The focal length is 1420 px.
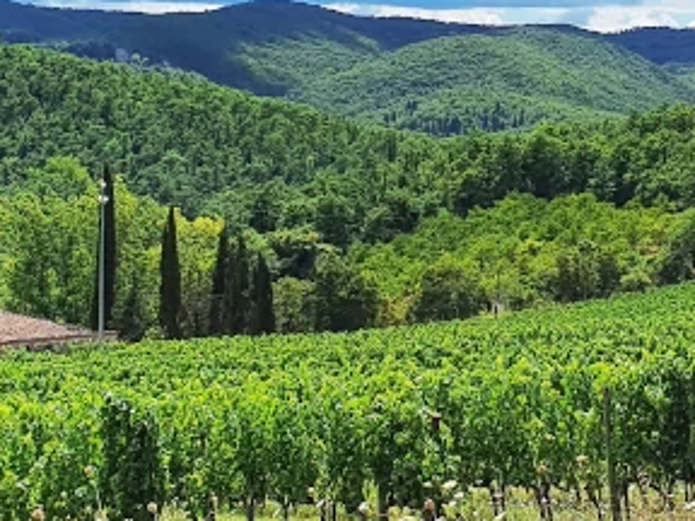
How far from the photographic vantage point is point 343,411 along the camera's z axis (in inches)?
766

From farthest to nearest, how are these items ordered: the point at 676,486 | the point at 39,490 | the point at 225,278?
the point at 225,278, the point at 676,486, the point at 39,490

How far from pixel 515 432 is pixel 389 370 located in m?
9.66

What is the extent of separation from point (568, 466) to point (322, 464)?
350 cm

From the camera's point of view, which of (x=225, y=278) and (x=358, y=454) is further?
(x=225, y=278)

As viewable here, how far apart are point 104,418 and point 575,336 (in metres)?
30.6

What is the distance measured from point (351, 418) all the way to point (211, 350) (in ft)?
108

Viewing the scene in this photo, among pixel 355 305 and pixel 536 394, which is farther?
pixel 355 305

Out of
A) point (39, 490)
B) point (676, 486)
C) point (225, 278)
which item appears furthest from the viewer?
point (225, 278)

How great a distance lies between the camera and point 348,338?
57.1 meters

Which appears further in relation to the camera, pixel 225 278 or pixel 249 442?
pixel 225 278

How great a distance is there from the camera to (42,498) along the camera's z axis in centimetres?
1846

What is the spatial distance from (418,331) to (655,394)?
132 feet

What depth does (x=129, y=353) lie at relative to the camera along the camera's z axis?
54.8 metres

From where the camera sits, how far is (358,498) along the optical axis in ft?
63.1

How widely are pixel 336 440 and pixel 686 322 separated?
29.7 m

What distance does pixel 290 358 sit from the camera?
149ft

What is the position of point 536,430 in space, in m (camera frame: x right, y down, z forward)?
(2.68, 2.38, 19.97)

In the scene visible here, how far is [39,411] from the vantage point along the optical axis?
2220 cm

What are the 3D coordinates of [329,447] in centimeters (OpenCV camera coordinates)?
(-18, 246, 1933)

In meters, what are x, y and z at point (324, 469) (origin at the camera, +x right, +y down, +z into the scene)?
(-0.25, 2.77, 19.57)

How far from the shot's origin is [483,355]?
122 ft

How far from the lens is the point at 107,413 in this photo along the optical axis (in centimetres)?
1783
